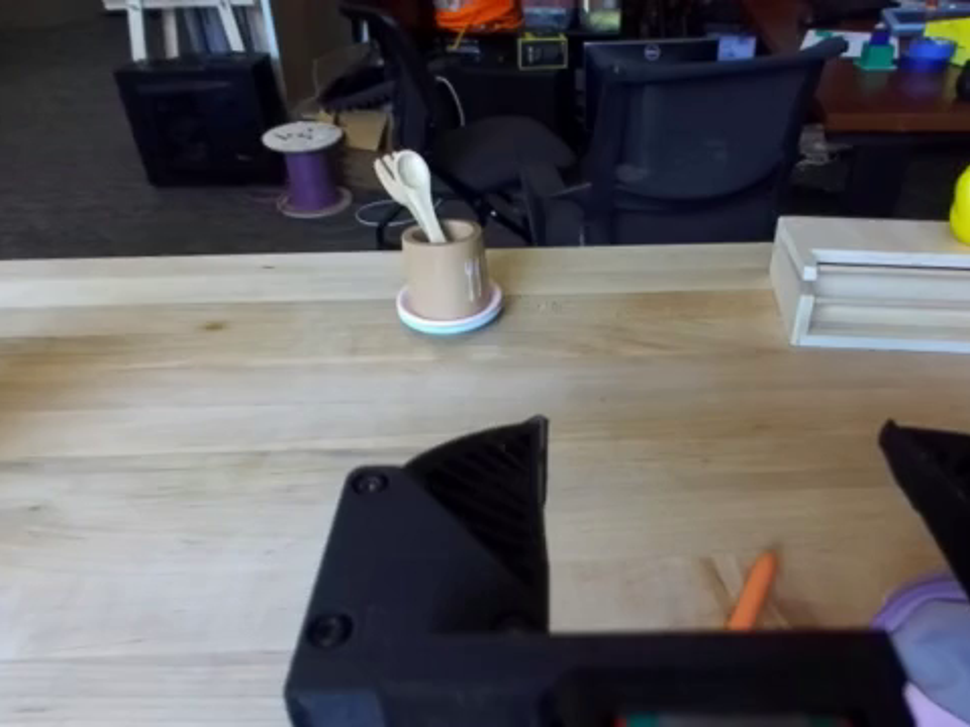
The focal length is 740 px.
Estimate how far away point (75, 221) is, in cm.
250.4
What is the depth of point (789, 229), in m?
0.53
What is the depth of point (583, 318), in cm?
50.5
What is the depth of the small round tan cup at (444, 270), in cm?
50.9
